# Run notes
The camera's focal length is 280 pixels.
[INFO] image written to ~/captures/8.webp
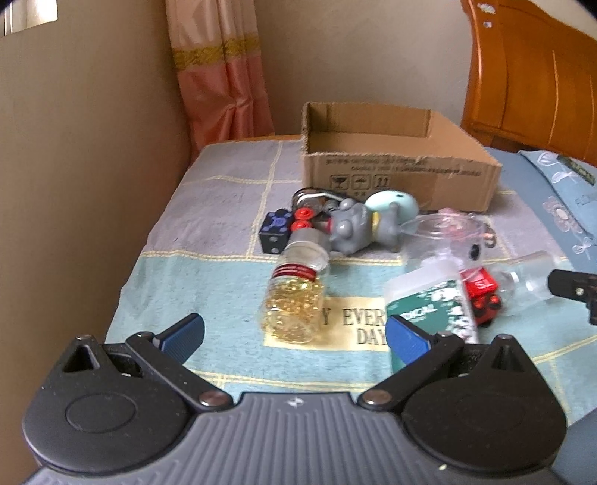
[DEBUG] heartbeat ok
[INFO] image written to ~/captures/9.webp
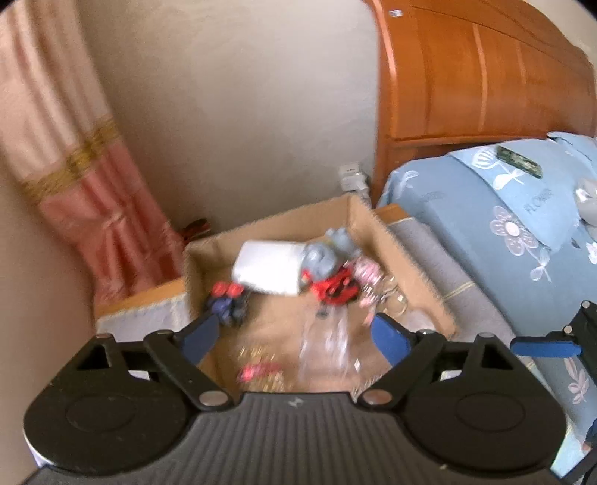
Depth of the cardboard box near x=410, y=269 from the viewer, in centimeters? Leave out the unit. 29.1
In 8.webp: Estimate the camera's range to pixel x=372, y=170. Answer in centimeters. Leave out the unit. 27.7
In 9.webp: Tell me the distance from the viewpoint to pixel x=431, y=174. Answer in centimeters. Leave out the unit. 68.4
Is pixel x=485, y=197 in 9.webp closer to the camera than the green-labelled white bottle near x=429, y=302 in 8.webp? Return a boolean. false
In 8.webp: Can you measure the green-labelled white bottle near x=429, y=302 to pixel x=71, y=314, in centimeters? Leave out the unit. 53.6
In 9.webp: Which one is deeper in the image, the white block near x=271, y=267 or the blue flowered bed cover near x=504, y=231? blue flowered bed cover
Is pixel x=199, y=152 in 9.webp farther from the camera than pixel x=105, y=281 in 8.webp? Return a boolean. true
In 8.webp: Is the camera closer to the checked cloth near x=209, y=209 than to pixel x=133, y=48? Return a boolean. true
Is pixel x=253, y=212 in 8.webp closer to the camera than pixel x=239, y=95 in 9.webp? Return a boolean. true
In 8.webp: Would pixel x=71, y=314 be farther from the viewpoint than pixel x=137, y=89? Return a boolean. false
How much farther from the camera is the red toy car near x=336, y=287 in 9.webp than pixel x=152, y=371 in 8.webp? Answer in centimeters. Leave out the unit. 24.3
